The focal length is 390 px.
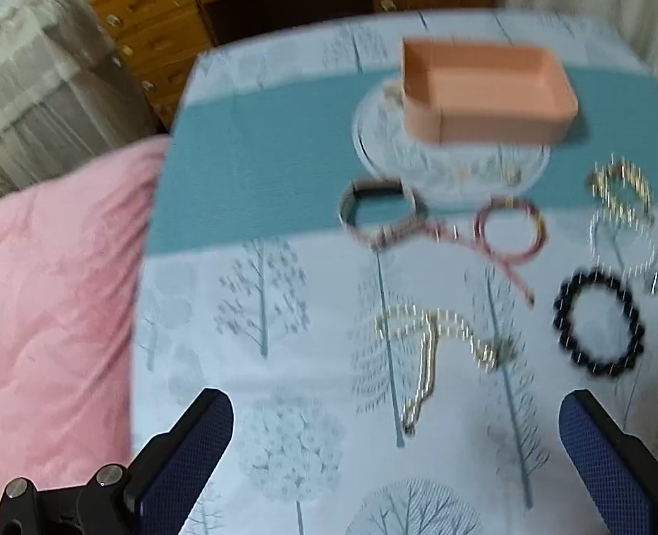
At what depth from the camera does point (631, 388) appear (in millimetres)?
226

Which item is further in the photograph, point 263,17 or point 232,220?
point 263,17

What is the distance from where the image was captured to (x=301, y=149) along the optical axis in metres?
0.392

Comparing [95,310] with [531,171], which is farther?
[95,310]

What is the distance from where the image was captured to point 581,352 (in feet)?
0.803

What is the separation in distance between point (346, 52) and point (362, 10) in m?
0.971

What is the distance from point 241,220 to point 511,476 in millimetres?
320

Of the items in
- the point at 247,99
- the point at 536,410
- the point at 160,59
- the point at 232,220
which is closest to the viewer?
the point at 536,410

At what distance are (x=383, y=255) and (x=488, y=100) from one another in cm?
22.2

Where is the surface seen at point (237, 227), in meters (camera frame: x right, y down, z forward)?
(-0.088, -0.038, 0.366)

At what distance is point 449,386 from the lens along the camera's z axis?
26.5cm

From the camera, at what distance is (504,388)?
0.834ft

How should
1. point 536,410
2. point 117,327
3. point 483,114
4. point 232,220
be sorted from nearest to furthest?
point 536,410
point 483,114
point 232,220
point 117,327

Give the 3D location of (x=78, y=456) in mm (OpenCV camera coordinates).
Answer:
(-380, 263, 433)

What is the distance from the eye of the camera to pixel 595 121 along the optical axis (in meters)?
0.339

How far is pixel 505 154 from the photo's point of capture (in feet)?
1.118

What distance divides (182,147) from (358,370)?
33.9 centimetres

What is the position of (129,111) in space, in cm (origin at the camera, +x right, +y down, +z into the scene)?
(-75.1, -56.5, 121.4)

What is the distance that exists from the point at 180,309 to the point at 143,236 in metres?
0.311

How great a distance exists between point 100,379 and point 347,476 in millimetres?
421

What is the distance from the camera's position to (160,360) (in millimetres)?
324

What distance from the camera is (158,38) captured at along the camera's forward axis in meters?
0.986

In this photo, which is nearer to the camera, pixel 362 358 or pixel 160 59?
pixel 362 358
